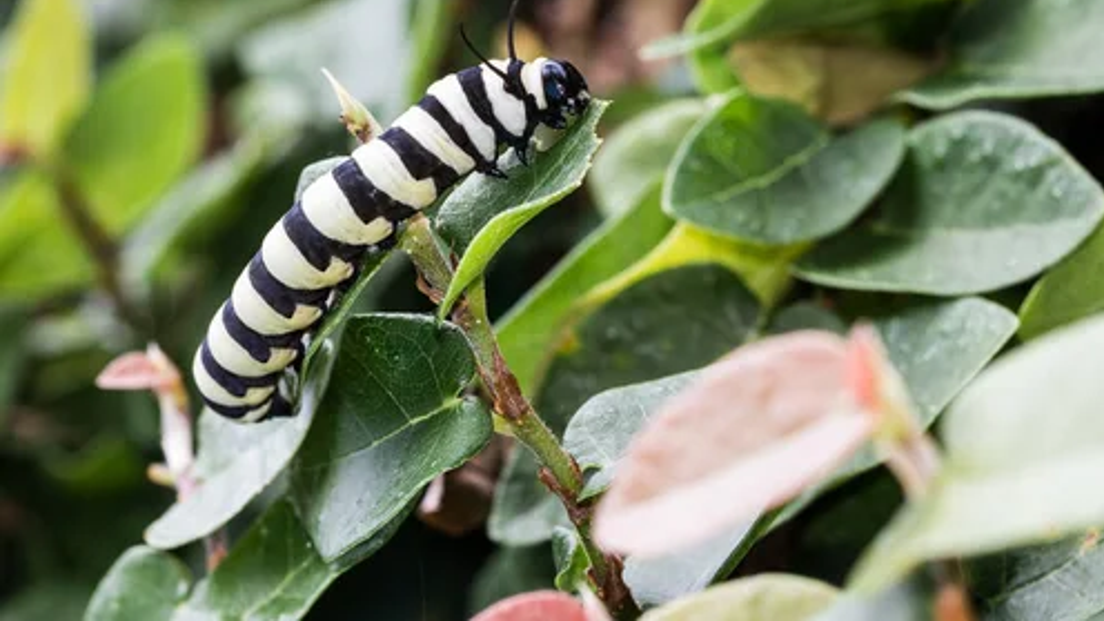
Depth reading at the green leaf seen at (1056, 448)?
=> Close to 14.8 cm.
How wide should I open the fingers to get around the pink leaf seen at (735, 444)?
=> About 1.0 cm, judging by the image.
